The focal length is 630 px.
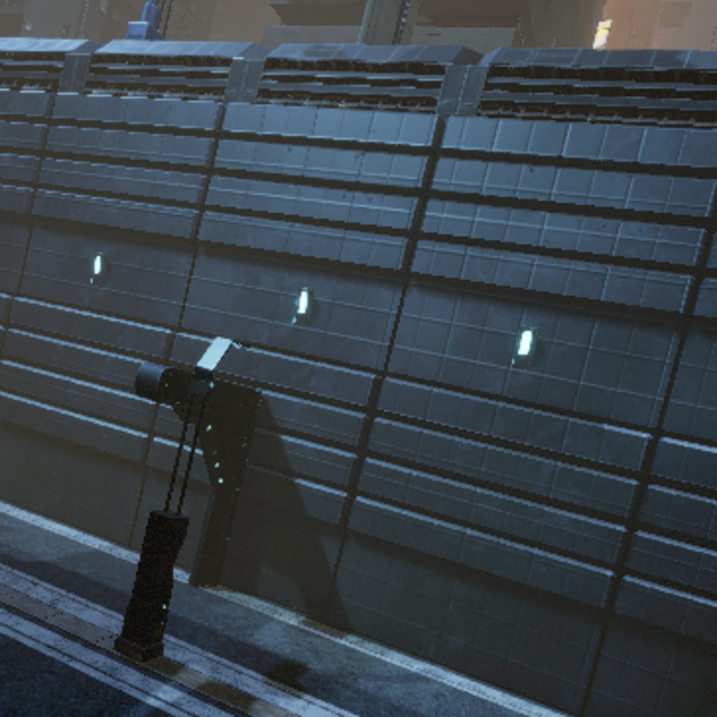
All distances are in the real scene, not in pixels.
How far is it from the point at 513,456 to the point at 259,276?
785cm

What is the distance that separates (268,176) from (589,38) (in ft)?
114

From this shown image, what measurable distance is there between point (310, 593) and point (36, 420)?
9.70 meters

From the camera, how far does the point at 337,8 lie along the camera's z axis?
3169 centimetres

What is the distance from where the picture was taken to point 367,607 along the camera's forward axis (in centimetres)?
1378

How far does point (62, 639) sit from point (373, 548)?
21.4 ft

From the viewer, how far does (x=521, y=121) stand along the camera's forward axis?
14.3 m

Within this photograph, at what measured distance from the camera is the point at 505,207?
14.2m

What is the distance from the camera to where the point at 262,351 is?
15.9 metres

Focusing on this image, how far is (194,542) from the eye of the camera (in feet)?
52.2

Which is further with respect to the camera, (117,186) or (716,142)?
(117,186)

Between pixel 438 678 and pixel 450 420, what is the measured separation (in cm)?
547

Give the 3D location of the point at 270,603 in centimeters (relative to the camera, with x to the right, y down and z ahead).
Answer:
(-211, 596, 1461)

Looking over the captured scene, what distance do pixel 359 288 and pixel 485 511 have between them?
236 inches

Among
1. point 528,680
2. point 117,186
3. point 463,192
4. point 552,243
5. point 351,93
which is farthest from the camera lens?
point 117,186

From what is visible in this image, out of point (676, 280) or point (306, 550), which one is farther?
point (306, 550)

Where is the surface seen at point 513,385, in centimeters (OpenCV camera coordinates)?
(335, 63, 1349)

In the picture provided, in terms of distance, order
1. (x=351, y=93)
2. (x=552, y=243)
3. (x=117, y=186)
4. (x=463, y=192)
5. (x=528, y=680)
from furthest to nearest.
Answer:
1. (x=117, y=186)
2. (x=351, y=93)
3. (x=463, y=192)
4. (x=552, y=243)
5. (x=528, y=680)

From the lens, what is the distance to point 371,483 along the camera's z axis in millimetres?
14099

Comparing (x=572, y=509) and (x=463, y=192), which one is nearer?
(x=572, y=509)

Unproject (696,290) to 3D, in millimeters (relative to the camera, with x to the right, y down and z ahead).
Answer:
(6768, -1290, 12654)

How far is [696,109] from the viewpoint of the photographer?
1339 cm

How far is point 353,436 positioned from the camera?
1449 centimetres
